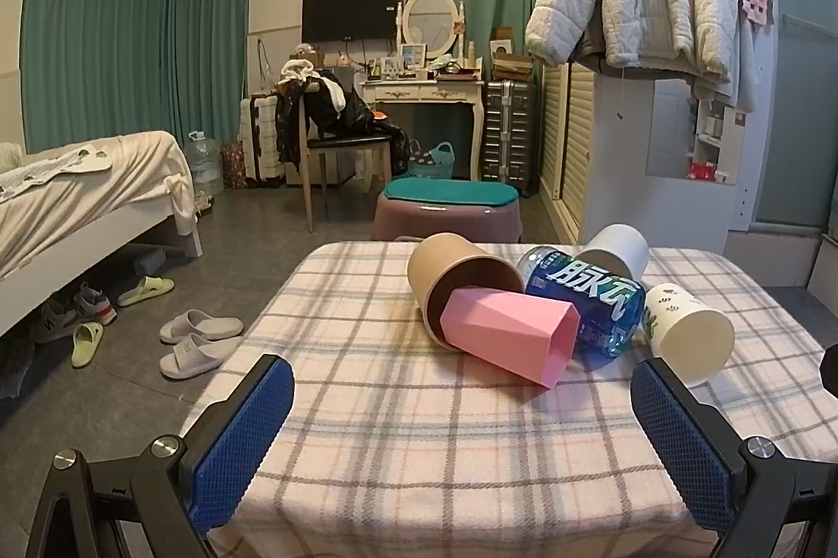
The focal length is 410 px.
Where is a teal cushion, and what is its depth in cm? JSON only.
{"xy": [452, 192], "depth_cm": 95.8}
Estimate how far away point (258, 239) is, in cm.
187.3
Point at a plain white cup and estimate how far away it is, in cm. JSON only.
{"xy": [617, 250], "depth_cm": 37.9}
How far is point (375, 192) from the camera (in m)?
2.588
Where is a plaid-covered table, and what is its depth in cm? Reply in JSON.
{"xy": [410, 454], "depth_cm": 24.0}
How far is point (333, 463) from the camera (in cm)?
22.7
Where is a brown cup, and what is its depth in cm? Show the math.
Location: (450, 273)
Edges: (421, 308), (488, 253)
Size in the image = √((488 - 421)² + (308 - 253)²) = 87 px
Real size ≈ 7.0 cm
Distance from the camera = focal length · real size / size in the image = 410 · 7.0 / 87 = 33.0 cm
